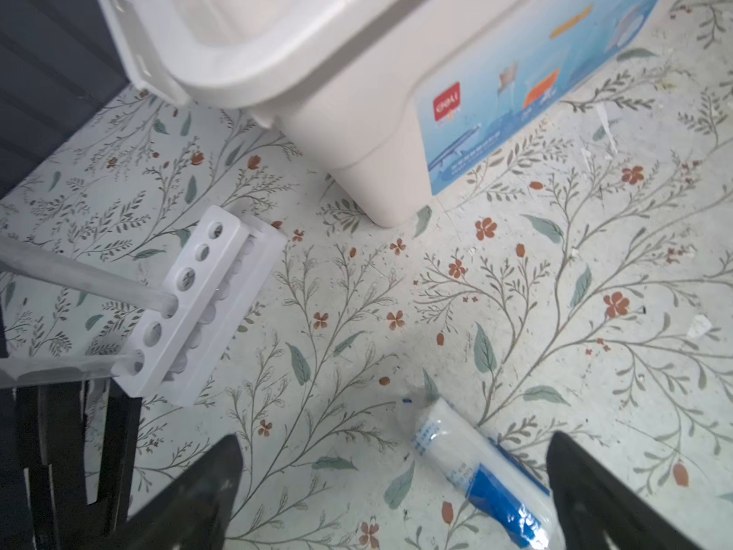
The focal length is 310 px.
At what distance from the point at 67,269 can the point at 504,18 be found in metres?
0.248

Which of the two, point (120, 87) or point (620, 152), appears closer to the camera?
point (620, 152)

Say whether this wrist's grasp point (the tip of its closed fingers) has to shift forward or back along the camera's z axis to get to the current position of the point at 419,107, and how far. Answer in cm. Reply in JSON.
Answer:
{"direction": "forward", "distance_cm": 5.0}

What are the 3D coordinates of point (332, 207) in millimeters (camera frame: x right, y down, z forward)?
(-29, -56, 275)

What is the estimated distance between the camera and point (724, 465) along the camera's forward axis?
5.93 inches

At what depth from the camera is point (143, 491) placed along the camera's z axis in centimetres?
26.9

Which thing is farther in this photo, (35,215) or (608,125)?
(35,215)

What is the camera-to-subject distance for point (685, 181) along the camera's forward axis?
0.187 m

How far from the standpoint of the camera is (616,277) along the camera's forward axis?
18.9 cm

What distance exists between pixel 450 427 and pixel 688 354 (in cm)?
14.8

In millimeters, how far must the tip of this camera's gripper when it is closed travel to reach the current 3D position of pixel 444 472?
105

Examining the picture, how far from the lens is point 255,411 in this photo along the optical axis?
0.253m

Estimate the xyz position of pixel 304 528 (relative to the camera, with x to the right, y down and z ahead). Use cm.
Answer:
(-4.2, 16.5, 21.9)

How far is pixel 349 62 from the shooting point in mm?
104

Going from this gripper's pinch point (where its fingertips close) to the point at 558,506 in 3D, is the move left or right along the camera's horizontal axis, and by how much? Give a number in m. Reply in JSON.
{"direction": "right", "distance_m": 0.047}

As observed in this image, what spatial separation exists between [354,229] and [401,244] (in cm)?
4.3

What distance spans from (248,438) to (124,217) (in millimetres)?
271

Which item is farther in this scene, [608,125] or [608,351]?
[608,125]

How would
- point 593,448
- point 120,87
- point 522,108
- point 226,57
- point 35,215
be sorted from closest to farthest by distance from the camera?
1. point 226,57
2. point 593,448
3. point 522,108
4. point 35,215
5. point 120,87

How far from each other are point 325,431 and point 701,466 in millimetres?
228

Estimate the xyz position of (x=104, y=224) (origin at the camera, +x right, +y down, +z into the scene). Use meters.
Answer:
(-0.288, -0.052, 0.369)

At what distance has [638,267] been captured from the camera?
0.609 ft

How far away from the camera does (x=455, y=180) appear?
0.226 m

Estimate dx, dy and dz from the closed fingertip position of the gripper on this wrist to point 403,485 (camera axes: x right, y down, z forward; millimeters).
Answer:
(18, 80, 110)

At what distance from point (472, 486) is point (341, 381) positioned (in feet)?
0.357

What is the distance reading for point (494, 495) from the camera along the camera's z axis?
0.160 meters

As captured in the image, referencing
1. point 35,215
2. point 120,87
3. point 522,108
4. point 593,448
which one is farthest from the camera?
point 120,87
